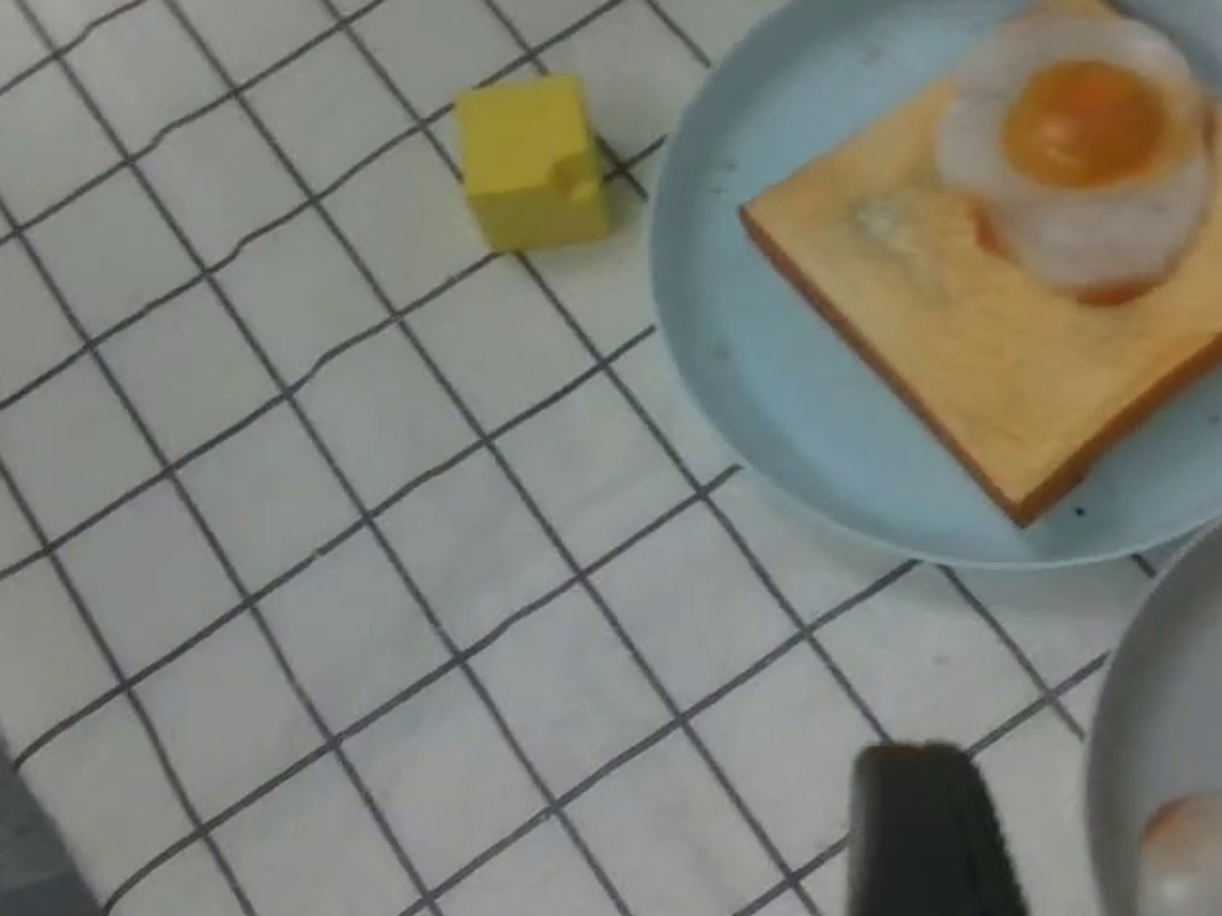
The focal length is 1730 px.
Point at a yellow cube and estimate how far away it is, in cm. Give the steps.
Position in the image: (534, 188)
Edges: (515, 83), (545, 245)
Size in the image = sqrt((545 - 515)**2 + (245 - 83)**2) = 165 px
Real size ~ 4.6 cm
Depth = focal length * real size / size in the image = 1730 * 4.6 / 165 = 48.2 cm
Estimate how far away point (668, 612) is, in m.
0.459
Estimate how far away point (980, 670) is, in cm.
44.1
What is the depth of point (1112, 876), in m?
0.407
